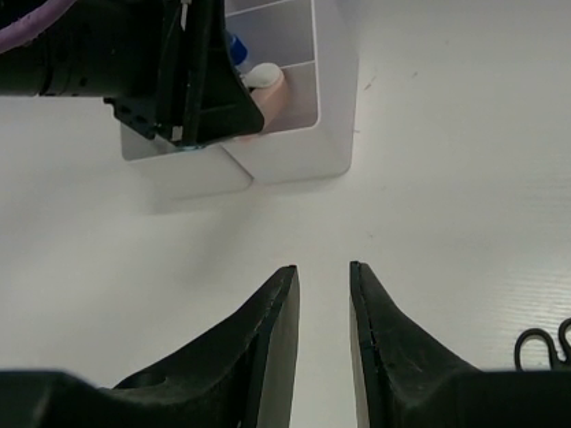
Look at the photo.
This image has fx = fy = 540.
> I want the one farther from the camera, pixel (325, 425) or pixel (182, 387).
The more distant is pixel (325, 425).
> What is the true 3D distance from pixel (325, 425) to pixel (512, 267)? Answer in metres.
Best guess: 0.171 m.
> does the camera sit more than 0.085 m from pixel (217, 395)
no
> What distance is pixel (512, 267) from the camera at? Answer in metres.
Somewhere near 0.366 m.
> How far does pixel (510, 256) lie from the point of view of this shot? Answer in metres.
Maybe 0.370 m.
> how much further is pixel (284, 44) than pixel (191, 21) from the cam
Answer in metres.
0.159 m, approximately.
> For the log: distance between pixel (510, 256) and pixel (191, 21)? Answer in metres.
Around 0.261 m.
